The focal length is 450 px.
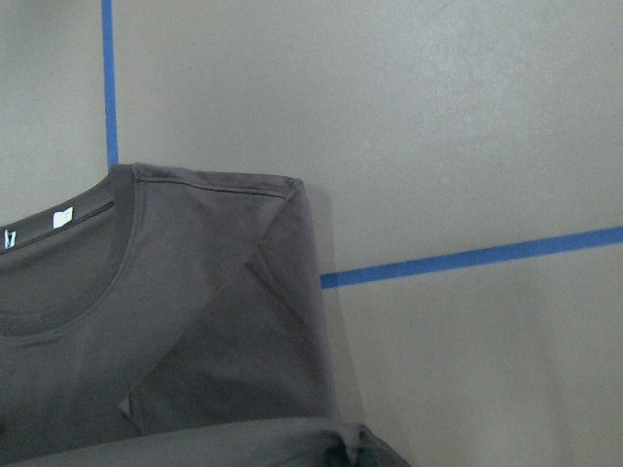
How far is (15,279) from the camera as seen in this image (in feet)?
1.227

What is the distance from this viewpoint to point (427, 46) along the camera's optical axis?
1.068ft

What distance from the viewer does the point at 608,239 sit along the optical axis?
27.5 centimetres

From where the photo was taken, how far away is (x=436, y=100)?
0.317m

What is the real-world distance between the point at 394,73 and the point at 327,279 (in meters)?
0.157

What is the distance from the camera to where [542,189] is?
289mm

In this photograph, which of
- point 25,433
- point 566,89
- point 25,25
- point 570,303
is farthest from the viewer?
point 25,25

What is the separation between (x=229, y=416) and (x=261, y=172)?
0.575 ft

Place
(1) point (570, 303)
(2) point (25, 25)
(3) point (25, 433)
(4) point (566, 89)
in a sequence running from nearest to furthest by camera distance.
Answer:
1. (1) point (570, 303)
2. (4) point (566, 89)
3. (3) point (25, 433)
4. (2) point (25, 25)

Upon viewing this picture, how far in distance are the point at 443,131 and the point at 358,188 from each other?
0.070 meters

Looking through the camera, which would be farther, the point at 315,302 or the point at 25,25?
the point at 25,25

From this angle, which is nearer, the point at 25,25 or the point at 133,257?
the point at 133,257

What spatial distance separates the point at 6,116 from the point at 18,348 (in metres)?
0.211

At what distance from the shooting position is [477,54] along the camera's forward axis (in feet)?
1.034

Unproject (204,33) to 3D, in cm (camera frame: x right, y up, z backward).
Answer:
(-9.0, 16.5, -37.4)

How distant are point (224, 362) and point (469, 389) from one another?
6.44 inches

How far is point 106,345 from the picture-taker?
0.341 meters

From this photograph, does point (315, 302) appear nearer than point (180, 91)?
Yes

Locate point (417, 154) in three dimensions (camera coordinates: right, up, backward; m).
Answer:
(0.073, 0.054, -0.313)

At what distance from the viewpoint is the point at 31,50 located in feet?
1.370

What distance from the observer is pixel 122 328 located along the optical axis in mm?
340

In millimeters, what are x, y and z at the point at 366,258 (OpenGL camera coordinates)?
(37, -18, -308)

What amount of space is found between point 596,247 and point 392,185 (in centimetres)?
13.1
